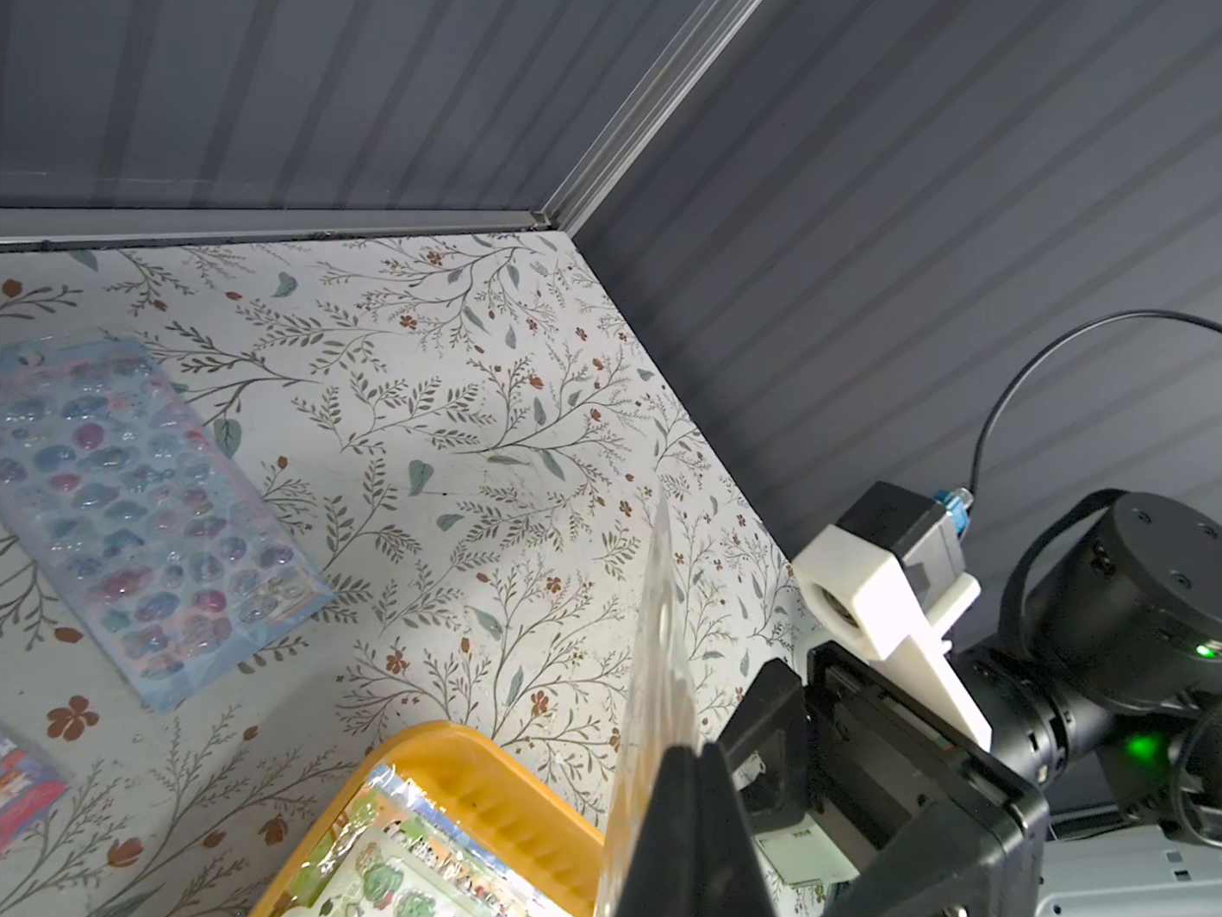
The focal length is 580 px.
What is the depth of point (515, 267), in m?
0.647
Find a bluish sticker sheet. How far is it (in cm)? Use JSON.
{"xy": [84, 449], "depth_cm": 30.7}
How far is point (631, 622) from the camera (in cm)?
52.4
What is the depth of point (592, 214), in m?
0.785
